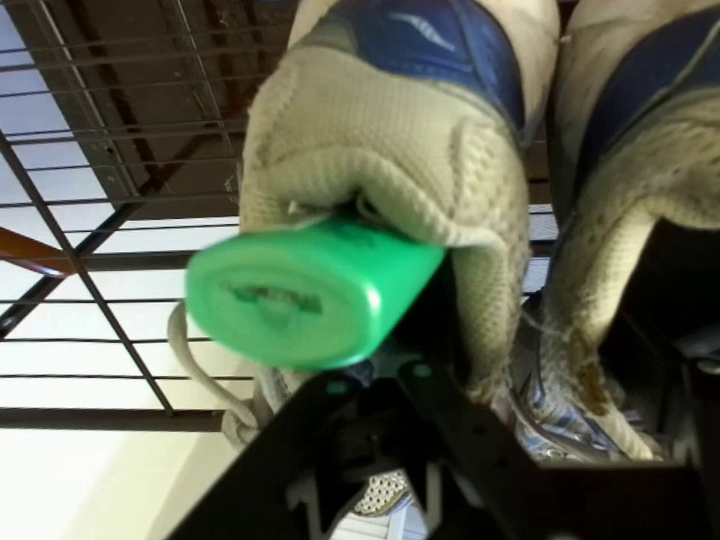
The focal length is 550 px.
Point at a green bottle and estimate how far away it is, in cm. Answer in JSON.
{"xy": [301, 295], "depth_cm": 10.1}
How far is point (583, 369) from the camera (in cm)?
15.1
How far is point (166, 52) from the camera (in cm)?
54.1
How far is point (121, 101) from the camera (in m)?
0.579
